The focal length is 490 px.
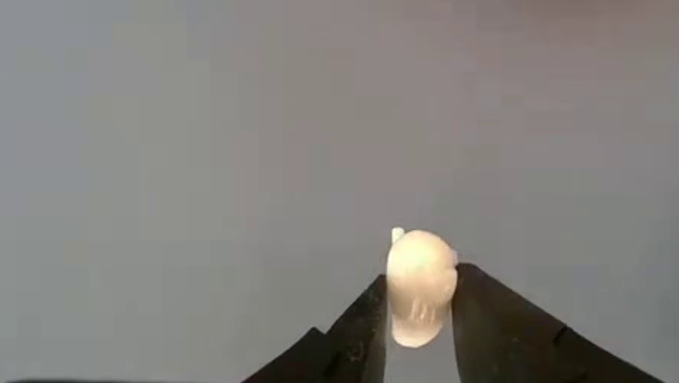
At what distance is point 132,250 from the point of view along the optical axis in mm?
173

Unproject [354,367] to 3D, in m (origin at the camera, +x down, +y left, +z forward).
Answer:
(0.022, -0.002, 0.061)

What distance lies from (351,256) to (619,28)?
11.7 cm

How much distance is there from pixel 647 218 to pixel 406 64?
0.094 meters

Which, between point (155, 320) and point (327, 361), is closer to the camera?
point (327, 361)

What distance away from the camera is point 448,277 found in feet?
0.329

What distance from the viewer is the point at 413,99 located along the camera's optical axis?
0.165 meters

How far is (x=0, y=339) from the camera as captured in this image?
0.177 m

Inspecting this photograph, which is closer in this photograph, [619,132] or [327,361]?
[327,361]

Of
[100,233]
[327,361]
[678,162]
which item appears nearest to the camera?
[327,361]

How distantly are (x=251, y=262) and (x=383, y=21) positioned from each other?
9.4 centimetres

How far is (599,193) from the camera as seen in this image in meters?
0.156

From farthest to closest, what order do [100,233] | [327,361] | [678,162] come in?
[100,233]
[678,162]
[327,361]

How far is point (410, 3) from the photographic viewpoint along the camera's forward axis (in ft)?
0.548

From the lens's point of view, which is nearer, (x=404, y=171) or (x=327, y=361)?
(x=327, y=361)

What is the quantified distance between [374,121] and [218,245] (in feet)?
0.224

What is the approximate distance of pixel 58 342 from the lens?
17.4 centimetres

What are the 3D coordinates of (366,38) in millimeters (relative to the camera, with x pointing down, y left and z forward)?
(-52, -9, 168)

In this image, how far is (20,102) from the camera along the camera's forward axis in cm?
18.2

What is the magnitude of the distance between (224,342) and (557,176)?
125mm

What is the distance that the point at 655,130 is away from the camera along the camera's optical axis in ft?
0.509

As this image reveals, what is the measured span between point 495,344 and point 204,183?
0.410ft

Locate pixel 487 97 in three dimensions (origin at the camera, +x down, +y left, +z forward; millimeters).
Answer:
(-31, -50, 162)
